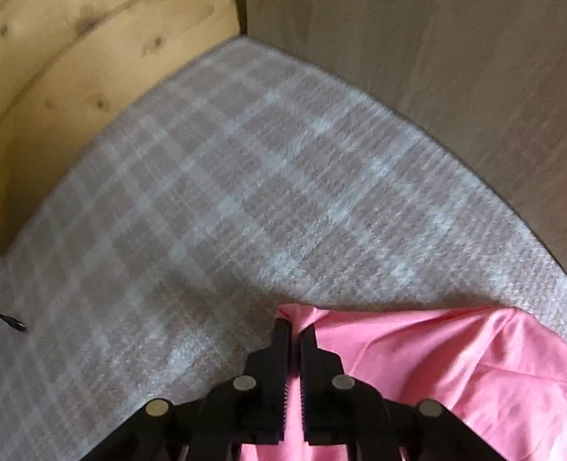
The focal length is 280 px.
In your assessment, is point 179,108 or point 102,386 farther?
point 179,108

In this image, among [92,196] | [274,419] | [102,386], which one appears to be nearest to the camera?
[274,419]

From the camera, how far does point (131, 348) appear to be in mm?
211

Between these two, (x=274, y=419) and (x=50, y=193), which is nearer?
(x=274, y=419)

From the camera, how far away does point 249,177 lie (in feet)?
0.845

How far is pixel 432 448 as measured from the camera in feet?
0.142

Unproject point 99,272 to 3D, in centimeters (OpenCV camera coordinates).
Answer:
(-19.1, 3.9, 24.8)

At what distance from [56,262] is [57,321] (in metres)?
0.073

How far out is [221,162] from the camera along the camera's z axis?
0.270 metres

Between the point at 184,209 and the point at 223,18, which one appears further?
the point at 223,18

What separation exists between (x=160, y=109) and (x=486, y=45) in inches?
14.43

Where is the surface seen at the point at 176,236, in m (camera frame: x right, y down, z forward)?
(-0.098, 0.004, 0.247)

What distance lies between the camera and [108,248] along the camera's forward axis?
25.6 cm

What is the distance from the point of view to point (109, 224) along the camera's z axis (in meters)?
0.267

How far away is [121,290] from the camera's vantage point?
0.775 feet

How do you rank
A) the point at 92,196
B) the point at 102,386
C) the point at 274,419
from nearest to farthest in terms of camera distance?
the point at 274,419
the point at 102,386
the point at 92,196

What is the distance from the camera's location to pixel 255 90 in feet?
1.005

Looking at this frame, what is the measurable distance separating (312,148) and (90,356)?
30.3 cm

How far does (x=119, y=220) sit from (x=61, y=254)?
0.334 ft

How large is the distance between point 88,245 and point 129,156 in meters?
0.115

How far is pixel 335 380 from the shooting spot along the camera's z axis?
0.249 feet

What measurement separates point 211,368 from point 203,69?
37.1 cm

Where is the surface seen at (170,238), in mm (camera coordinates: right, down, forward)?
(-104, 6, 248)
